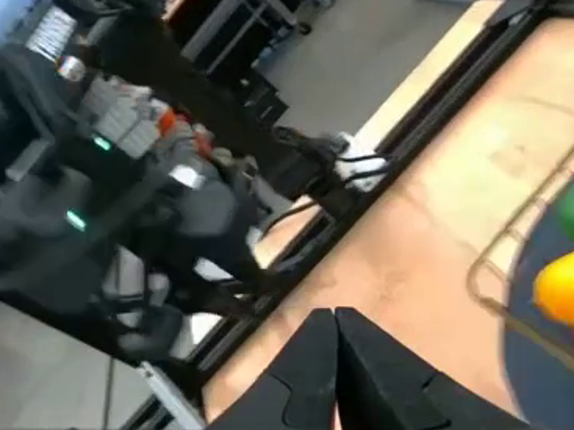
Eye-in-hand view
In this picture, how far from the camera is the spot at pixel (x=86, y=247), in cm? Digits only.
28.2
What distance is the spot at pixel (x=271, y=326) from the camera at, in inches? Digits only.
28.9
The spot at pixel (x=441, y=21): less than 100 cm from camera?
no
